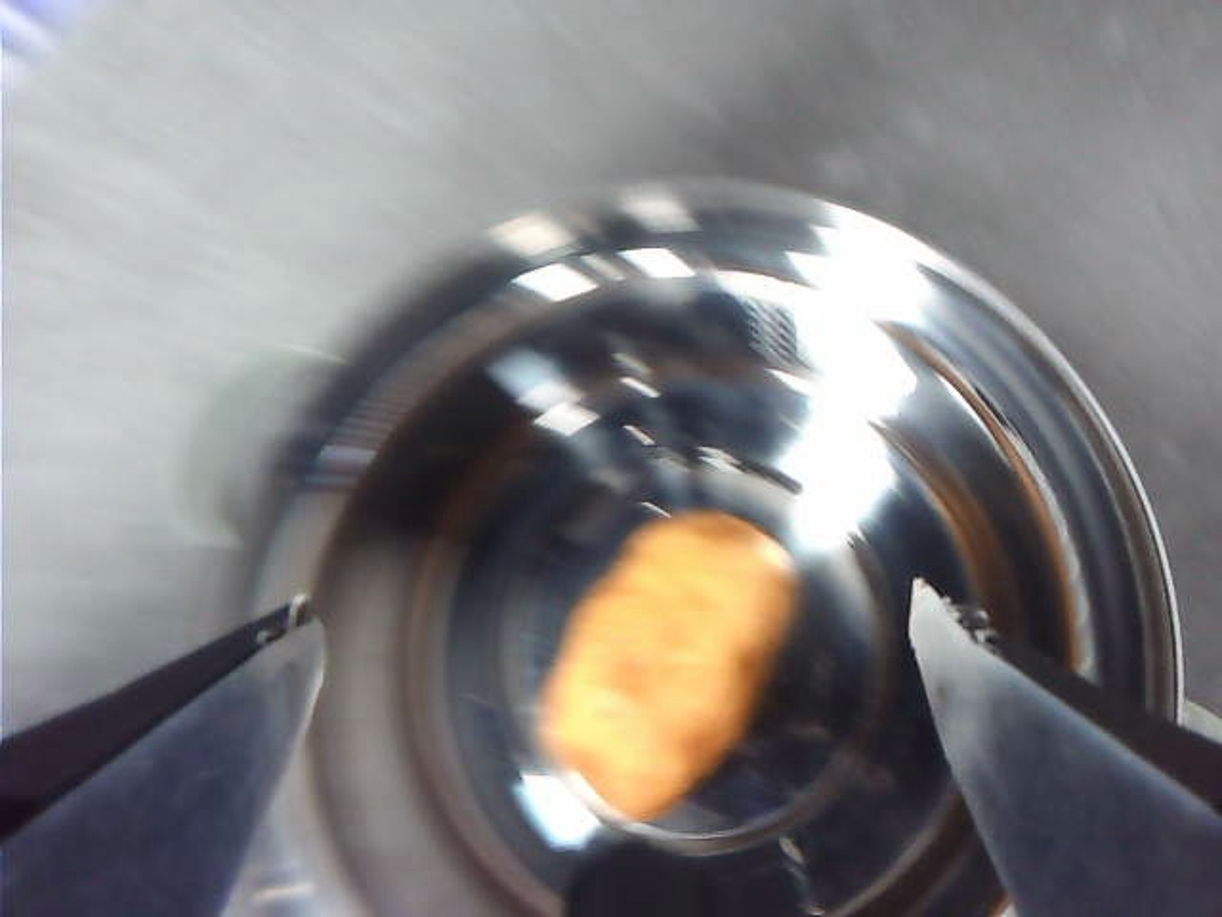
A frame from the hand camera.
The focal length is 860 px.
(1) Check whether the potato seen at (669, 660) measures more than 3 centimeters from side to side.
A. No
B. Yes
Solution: B.
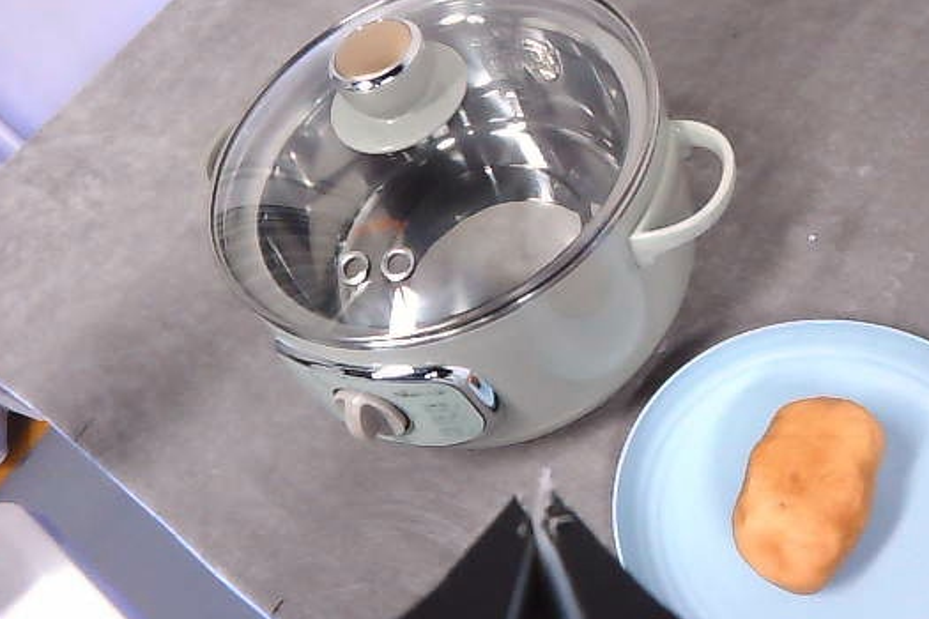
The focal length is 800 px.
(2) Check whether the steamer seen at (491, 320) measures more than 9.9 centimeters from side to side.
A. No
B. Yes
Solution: B.
